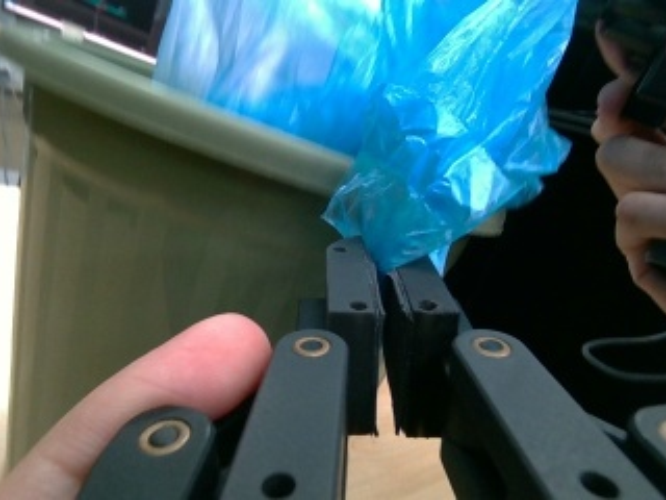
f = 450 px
(1) Compute the depth of the surface at (398, 257) in camera coordinates. Answer in inches.
Solution: In camera coordinates, the surface at (398, 257) has a depth of 4 inches.
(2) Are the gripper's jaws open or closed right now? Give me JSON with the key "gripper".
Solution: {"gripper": "nearly closed"}
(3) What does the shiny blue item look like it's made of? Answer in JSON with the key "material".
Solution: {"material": "thin plastic film"}
(4) Please report the distance between the lens and the bin wall located at (152, 259). Answer in inches.
Solution: Measured from the camera, the bin wall located at (152, 259) is 5 inches away.
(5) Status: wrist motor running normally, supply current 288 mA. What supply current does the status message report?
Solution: The reported supply current is 288 mA.
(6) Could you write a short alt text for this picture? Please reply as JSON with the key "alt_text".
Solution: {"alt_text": "A black gripper in front of a crinkled blue bag hanging over the rim of an olive-coloured container, with a fingertip at the left and part of a hand at the right."}
(7) the blue bag located at (444, 134) vs the surface at (471, 390), which is further away
Solution: Of the pair the blue bag located at (444, 134) and the surface at (471, 390), the one farther out is the blue bag located at (444, 134).
